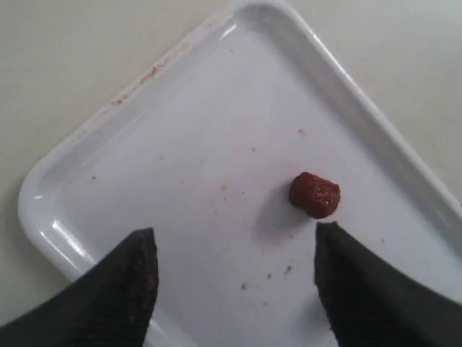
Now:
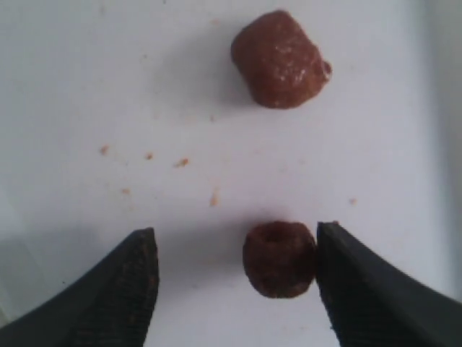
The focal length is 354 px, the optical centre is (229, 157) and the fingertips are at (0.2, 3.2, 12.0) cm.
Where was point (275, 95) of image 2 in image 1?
[314, 208]
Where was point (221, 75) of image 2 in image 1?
[286, 212]
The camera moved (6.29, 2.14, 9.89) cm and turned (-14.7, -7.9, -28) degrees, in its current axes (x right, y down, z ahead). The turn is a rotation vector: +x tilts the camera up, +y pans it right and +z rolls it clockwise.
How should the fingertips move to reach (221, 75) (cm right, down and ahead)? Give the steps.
Match in image 1: (286, 212)
Lens distortion: small
With the camera's turn undone = (286, 212) rotated by (14.7, 7.9, 28) degrees = (323, 157)
Shift in x = 323 - 221 = 102 px
Pixels from centre = 323 - 229 = 94 px
Depth = (focal length × move right - pixels from centre × move ahead) / shift = (354 × 6.29 - 94 × 9.89) / 102 = (2226.66 - 929.66) / 102 = 1297 / 102 = 12.7 cm
Right of the camera = (x - centre x) × depth / focal length = (221 - 229) × 12.7 / 354 = -0.3 cm
Down from the camera = (y - centre y) × depth / focal length = (75 - 157) × 12.7 / 354 = -2.9 cm
From the fingertips = (right, down, depth) - fingertips = (-0.3, -2.9, 12.7) - (0.2, 3.2, 12.0) = (-0.5, -6.1, 0.7) cm
Between the fingers? no
